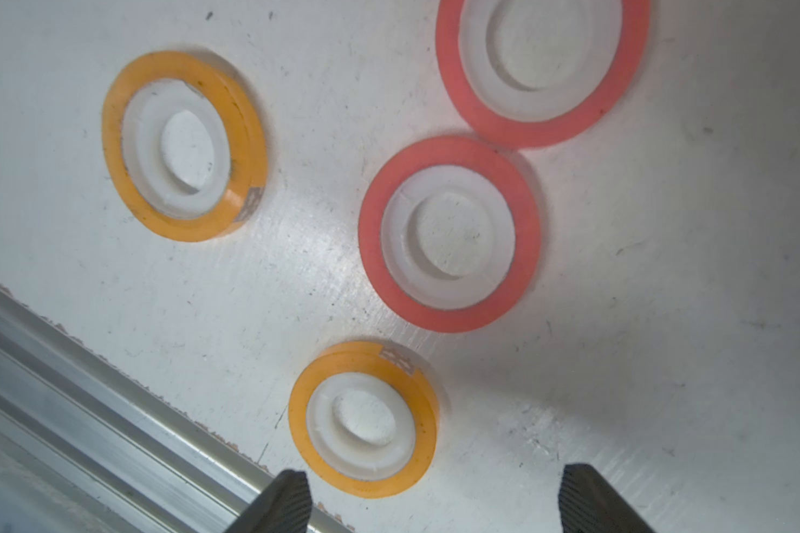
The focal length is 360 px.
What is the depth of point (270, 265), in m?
0.125
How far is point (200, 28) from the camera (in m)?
0.112
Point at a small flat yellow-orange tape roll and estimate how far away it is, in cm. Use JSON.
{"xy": [362, 420], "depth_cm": 13.2}
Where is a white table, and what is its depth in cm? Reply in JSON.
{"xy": [709, 270], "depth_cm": 10.3}
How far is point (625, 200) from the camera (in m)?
0.102
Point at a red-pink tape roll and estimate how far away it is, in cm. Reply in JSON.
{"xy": [449, 233], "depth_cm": 11.1}
